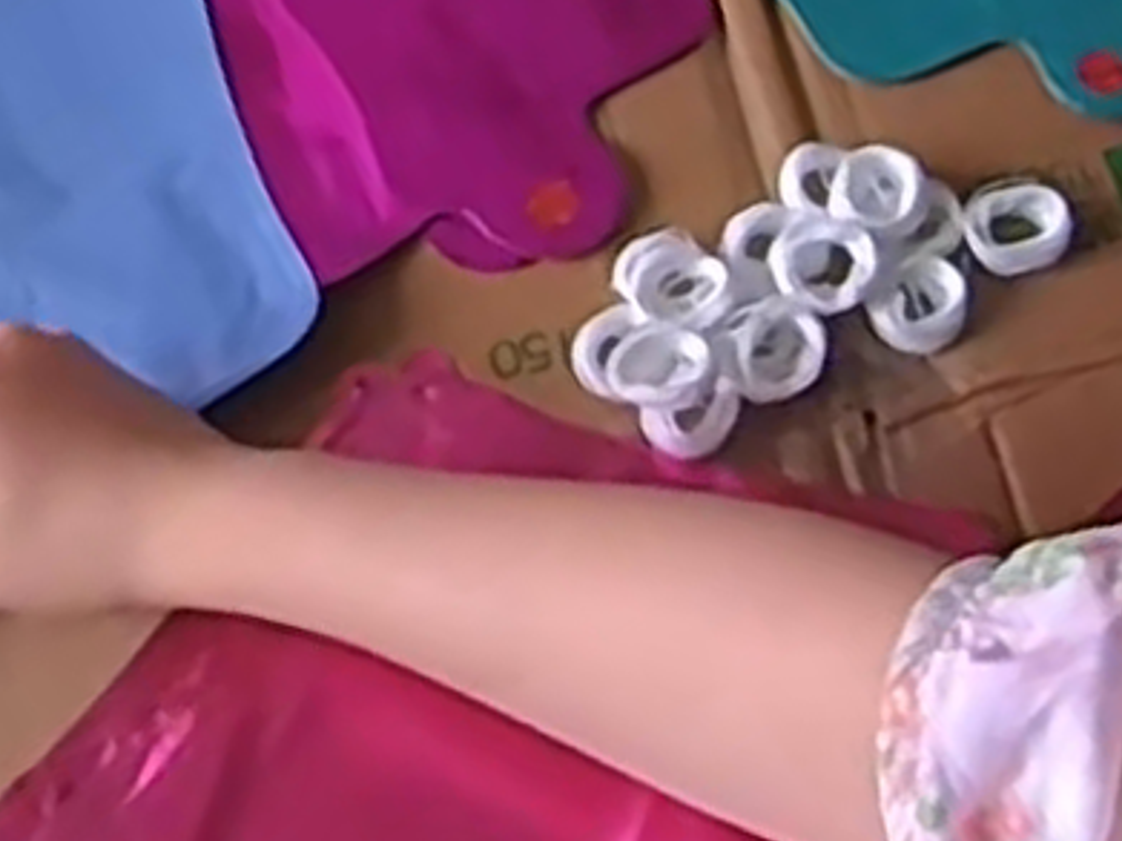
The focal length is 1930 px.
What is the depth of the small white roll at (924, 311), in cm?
53.3
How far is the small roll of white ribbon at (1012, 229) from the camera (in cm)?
54.4
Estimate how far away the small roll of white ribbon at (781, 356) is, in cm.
52.3
